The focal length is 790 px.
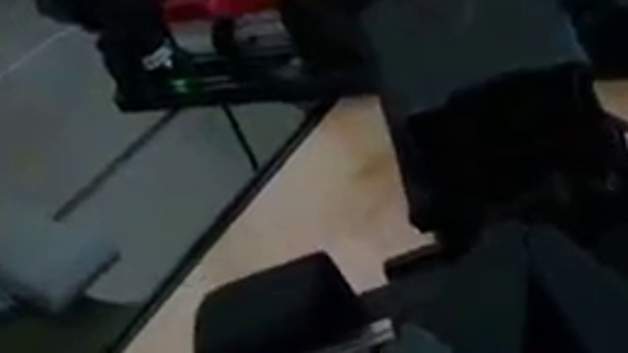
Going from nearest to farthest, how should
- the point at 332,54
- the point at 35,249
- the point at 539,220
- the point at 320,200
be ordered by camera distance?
1. the point at 539,220
2. the point at 320,200
3. the point at 332,54
4. the point at 35,249

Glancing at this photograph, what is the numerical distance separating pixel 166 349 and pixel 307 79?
0.938 feet

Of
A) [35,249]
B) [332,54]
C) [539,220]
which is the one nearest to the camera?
[539,220]

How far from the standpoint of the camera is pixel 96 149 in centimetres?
265.0

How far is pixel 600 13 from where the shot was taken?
0.177m

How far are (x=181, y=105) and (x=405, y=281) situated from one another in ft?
2.068

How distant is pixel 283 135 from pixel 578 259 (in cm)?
63.8

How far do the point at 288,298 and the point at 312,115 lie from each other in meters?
0.478

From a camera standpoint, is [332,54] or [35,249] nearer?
[332,54]

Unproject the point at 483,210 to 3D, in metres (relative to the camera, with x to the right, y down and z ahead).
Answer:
(0.045, 0.009, 0.205)

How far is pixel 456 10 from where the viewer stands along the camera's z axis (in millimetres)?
187

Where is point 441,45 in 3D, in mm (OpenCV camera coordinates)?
(31, -31, 185)

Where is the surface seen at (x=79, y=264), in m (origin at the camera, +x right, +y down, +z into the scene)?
(-0.249, 0.093, 0.915)

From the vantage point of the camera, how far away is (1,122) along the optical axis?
3273 mm

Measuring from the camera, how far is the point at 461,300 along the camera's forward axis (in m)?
0.079

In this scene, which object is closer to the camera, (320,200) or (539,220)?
(539,220)

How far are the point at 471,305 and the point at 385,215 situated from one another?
1.444 ft

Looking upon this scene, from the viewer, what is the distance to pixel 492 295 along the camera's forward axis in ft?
0.261

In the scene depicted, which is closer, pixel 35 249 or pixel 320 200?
pixel 320 200

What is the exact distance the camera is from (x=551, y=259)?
3.48 inches

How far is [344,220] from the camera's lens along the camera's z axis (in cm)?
53.0

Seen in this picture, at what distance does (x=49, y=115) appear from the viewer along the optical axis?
309.9 centimetres

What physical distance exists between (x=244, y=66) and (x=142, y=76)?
0.399 ft
